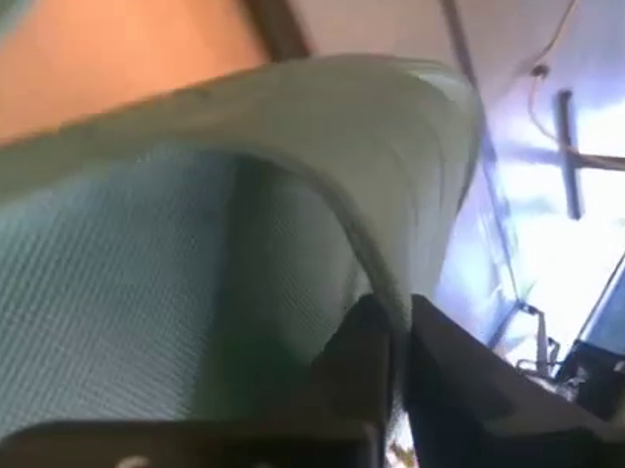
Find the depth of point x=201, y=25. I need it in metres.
0.274 metres

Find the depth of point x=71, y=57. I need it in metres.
0.237 metres

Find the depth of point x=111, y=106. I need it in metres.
0.253 metres

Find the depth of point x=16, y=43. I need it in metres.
0.223 metres

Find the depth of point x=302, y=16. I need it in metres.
0.307 metres

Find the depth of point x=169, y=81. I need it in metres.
0.269 metres

